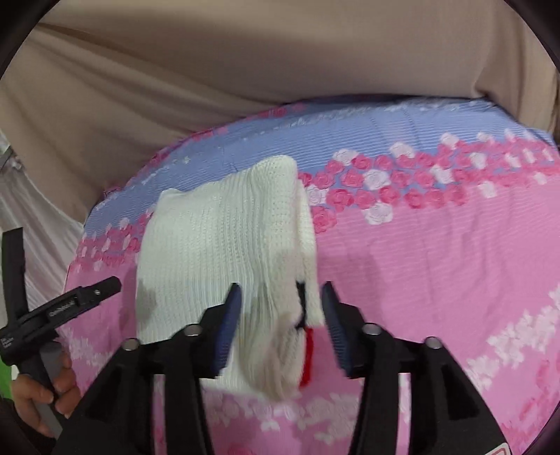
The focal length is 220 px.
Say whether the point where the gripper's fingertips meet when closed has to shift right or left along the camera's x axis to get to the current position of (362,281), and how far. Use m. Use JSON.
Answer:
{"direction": "right", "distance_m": 0.084}

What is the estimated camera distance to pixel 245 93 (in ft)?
1.248

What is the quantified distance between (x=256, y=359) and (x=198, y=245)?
125 millimetres

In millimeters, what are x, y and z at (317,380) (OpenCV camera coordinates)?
(35, 142, 173)

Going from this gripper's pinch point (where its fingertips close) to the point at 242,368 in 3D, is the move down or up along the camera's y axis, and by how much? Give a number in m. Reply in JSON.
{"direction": "down", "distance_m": 0.076}

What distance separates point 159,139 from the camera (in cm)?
46.8

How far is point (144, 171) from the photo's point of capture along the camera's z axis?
506mm

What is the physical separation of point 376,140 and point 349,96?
170 millimetres

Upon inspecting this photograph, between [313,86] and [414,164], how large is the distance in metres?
0.244

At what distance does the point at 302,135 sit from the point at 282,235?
0.837ft

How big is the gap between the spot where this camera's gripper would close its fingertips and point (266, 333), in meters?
0.043

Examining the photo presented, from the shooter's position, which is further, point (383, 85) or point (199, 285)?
point (383, 85)

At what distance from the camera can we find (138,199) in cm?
42.3

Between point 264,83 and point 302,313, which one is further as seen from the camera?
point 264,83

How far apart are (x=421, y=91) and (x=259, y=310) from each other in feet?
1.544

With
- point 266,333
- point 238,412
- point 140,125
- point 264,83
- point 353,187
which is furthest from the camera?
point 140,125

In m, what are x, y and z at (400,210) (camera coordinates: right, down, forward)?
(0.146, -0.029, 0.235)

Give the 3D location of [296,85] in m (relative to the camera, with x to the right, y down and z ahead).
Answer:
(0.031, -0.288, 0.348)

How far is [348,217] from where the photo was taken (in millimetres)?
252

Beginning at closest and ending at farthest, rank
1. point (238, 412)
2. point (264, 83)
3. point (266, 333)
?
point (266, 333) → point (238, 412) → point (264, 83)

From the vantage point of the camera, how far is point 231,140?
0.422 metres

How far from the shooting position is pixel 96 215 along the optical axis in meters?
0.486

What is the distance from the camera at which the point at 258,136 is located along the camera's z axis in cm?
39.6

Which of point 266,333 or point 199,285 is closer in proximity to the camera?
point 266,333

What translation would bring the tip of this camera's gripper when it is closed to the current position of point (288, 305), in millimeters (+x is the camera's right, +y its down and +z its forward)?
(5, 17, 26)

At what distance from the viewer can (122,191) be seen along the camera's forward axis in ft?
1.582

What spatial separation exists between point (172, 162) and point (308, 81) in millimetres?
366
